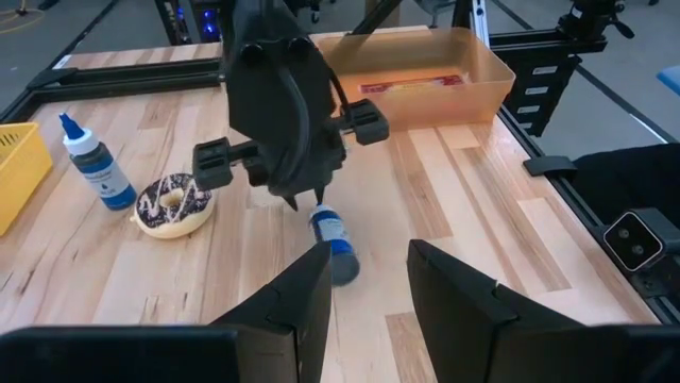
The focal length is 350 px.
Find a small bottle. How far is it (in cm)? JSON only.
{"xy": [92, 160], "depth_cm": 35.4}
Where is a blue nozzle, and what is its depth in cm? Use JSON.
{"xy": [74, 132], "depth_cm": 33.9}
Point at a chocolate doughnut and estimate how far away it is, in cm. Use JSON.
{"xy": [173, 206], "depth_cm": 36.6}
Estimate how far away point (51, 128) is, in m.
0.53
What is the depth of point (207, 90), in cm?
59.1
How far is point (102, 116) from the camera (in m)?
0.55
